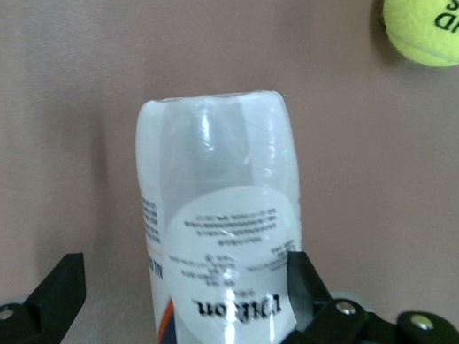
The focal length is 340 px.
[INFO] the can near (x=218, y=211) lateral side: Right
